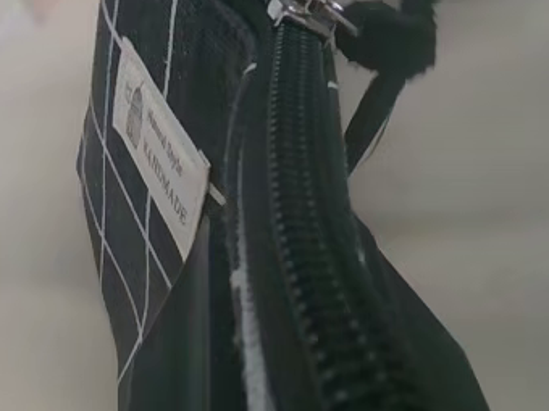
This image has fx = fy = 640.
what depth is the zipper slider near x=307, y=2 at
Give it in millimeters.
90 mm.
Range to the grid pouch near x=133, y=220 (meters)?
0.166 m.
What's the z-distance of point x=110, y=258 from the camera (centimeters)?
20.4 cm.
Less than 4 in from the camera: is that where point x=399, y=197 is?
No.
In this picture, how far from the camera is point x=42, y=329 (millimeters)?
221 mm.
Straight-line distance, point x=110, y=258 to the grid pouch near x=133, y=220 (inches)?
1.7 in.
